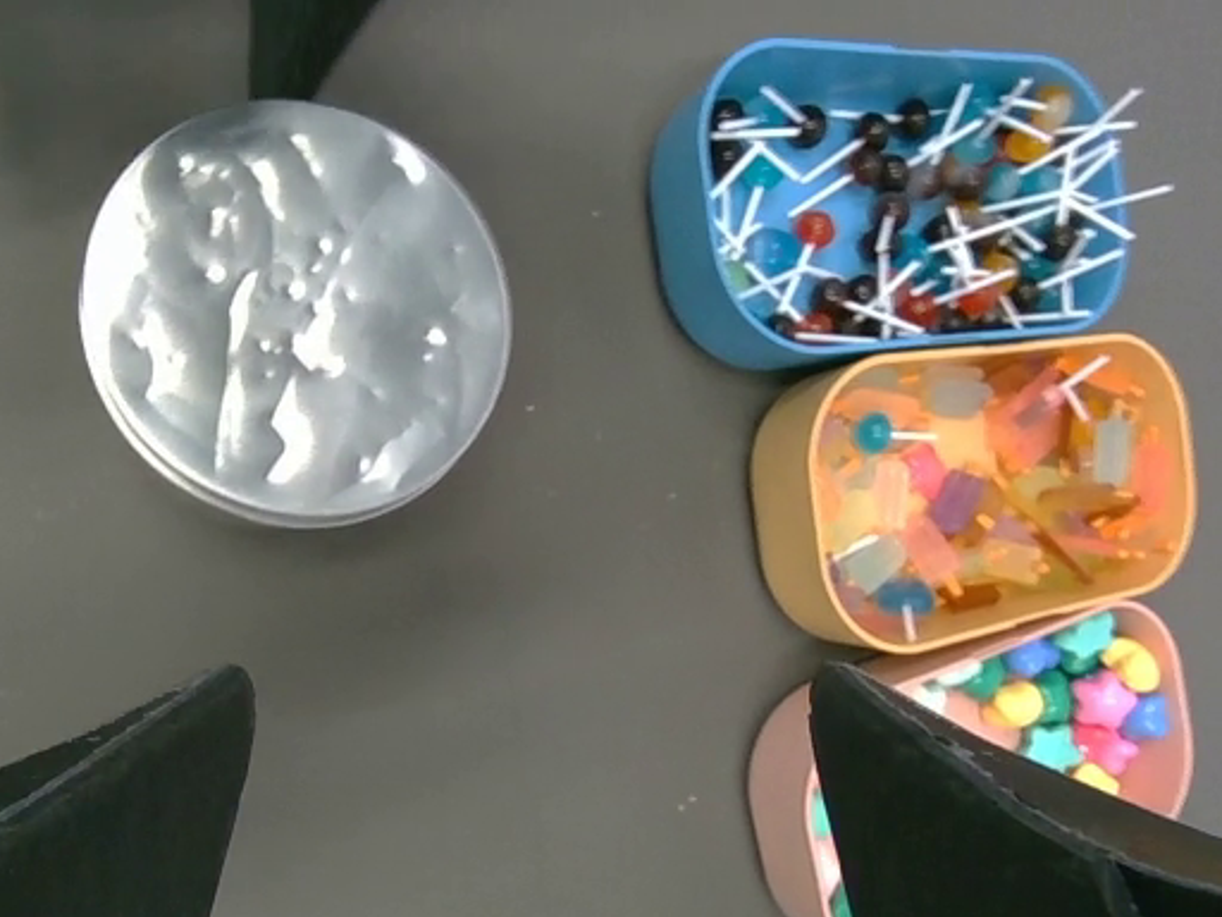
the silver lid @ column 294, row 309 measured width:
3 in.
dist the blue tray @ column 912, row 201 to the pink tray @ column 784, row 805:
9 in.
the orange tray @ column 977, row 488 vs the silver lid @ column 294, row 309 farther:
The orange tray.
